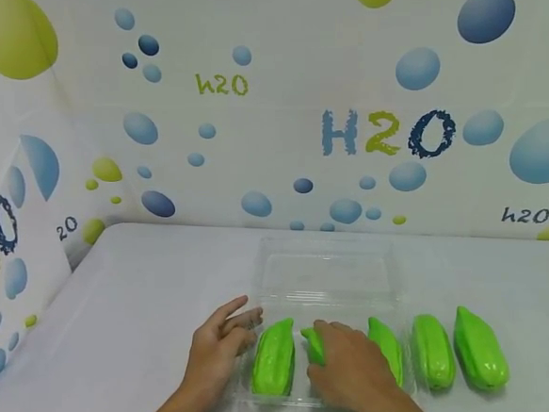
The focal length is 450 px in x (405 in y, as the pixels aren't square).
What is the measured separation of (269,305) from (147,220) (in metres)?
0.35

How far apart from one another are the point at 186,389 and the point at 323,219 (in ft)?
1.40

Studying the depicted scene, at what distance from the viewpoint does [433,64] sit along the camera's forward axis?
1.983 ft

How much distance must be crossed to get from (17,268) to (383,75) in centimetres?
56.6

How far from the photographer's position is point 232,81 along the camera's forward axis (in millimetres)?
668

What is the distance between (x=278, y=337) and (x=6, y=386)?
35.4 centimetres

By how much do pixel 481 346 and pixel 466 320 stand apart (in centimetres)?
4.8

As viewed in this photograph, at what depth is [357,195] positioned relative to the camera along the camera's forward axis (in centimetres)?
77.8

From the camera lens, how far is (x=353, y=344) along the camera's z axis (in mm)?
482

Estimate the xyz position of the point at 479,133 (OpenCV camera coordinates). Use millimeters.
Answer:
(309, -121, 679)

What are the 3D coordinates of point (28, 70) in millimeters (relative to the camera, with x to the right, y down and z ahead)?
(-349, -211, 668)

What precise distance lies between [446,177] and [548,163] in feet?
0.51

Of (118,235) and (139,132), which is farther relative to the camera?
(118,235)

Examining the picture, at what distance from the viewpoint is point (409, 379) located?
1.686ft

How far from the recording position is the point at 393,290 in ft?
2.27

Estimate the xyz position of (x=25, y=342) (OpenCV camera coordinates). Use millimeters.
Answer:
(-345, 211, 625)

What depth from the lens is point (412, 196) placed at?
76.2 centimetres

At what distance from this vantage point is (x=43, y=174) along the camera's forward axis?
0.72 metres

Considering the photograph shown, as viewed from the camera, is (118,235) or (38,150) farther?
(118,235)

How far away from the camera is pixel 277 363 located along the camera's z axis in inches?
20.93
